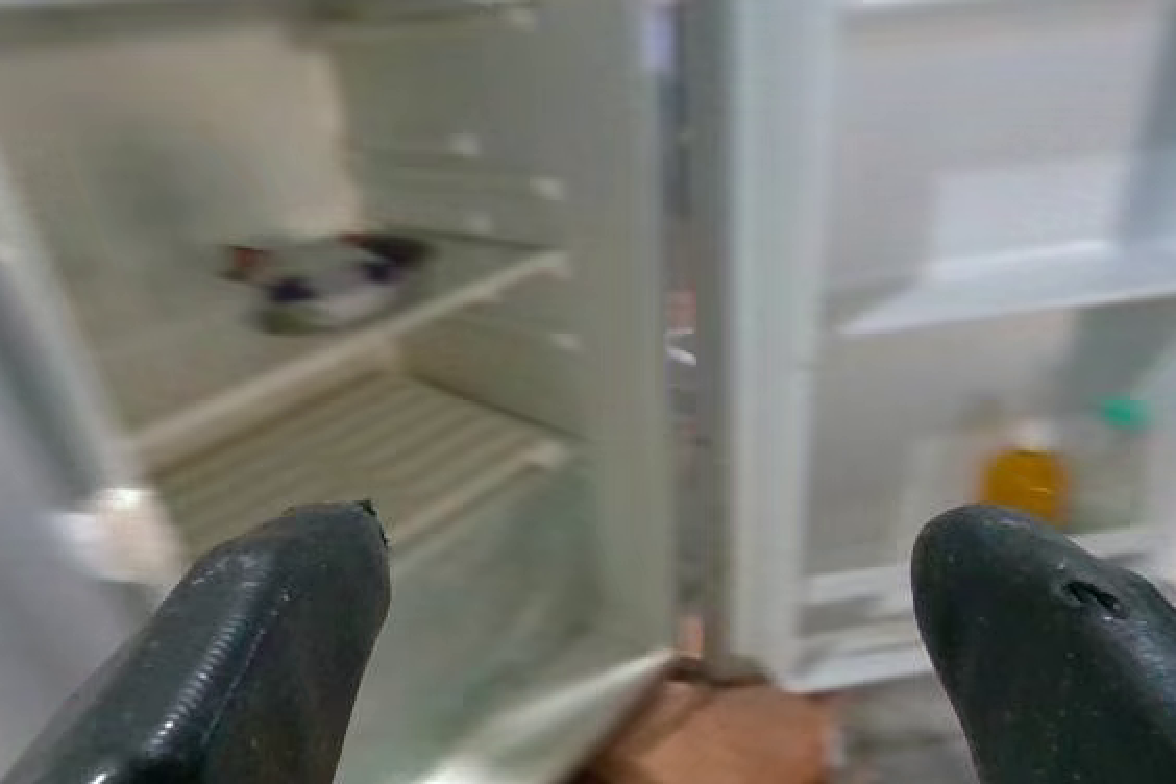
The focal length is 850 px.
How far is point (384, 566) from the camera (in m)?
0.10
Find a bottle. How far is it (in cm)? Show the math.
Location: (1024, 478)
Endpoints: (995, 455), (1068, 478)
Span in pixels = sqrt((1068 - 995)^2 + (478 - 455)^2) = 77 px
True span ≈ 6.9 cm
Distance from the camera = focal length * true span / span in pixels = 850 * 6.9 / 77 = 76.2 cm
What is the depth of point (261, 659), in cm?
6.6
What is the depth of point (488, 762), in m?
0.75
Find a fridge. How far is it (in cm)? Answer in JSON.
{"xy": [926, 217], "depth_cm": 61.4}
